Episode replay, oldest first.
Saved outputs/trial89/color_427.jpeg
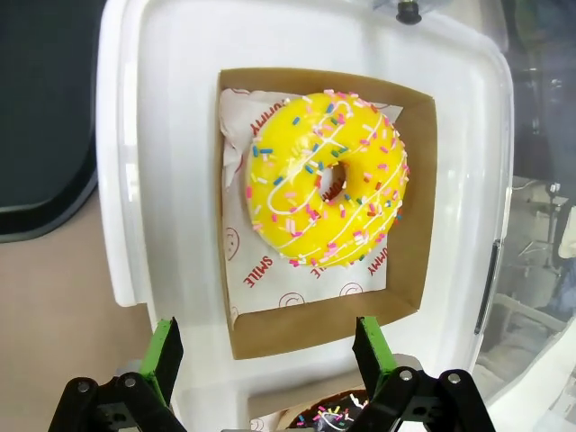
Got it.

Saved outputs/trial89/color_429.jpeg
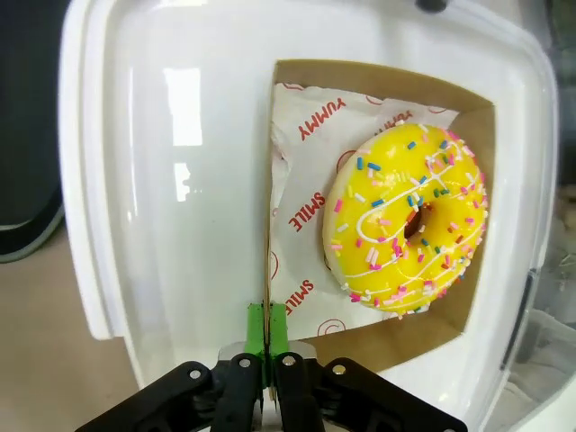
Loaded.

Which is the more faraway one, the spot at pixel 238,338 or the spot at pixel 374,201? The spot at pixel 238,338.
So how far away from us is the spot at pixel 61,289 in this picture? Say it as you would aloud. Fourteen centimetres.
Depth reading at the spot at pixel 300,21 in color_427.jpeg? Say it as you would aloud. Sixteen centimetres.
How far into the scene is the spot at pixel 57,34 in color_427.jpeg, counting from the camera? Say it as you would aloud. Twelve centimetres.
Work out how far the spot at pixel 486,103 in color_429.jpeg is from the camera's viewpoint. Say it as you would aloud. Fourteen centimetres.
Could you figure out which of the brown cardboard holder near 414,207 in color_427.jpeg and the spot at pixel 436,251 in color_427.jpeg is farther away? The spot at pixel 436,251 in color_427.jpeg.
